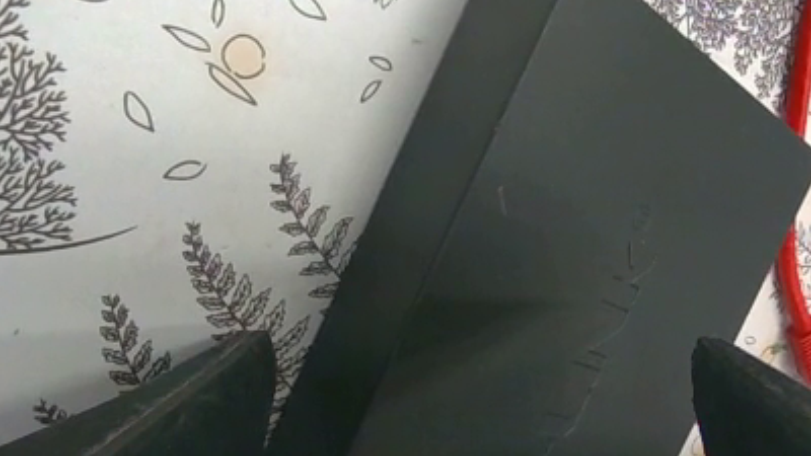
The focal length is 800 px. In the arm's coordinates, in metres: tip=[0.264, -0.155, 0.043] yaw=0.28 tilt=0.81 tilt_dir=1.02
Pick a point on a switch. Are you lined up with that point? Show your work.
Switch: at (524, 371)
Spot straight below the gripper: (475, 350)
Gap right in the picture ≈ 0.012 m
Gap up in the picture ≈ -0.009 m
Picture right, in the arm's axes = (cos(yaw), sin(yaw)) = (cos(0.28), sin(0.28)) = (0.961, 0.276)
Picture up, in the arm's axes = (-sin(yaw), cos(yaw)) = (-0.276, 0.961)
Move = gap right × picture right + gap up × picture up = 0.012 × (0.961, 0.276) + (-0.009) × (-0.276, 0.961) = (0.014, -0.005) m
Goal = tip + move = (0.264, -0.155) + (0.014, -0.005) = (0.278, -0.160) m
Distance to move = √(0.014² + (-0.005)²) = 0.015 m
Lined up (within 0.02 m)? 0.015 < 0.02, so yes
